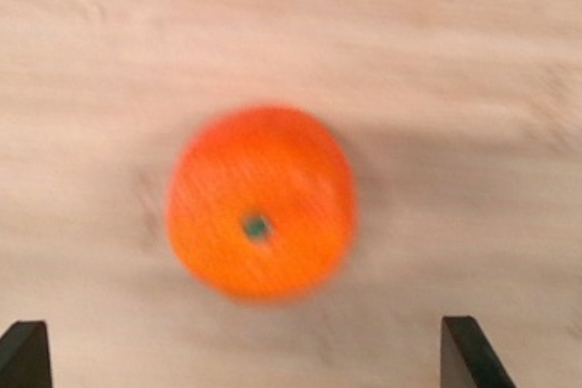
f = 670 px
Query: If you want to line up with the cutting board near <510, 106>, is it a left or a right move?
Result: Right
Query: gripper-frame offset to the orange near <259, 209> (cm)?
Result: 0.1cm right, 2.5cm up, 5.4cm forward
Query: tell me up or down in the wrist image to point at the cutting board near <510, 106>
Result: Up
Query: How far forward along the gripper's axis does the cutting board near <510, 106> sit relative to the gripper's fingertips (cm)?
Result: 10.2cm
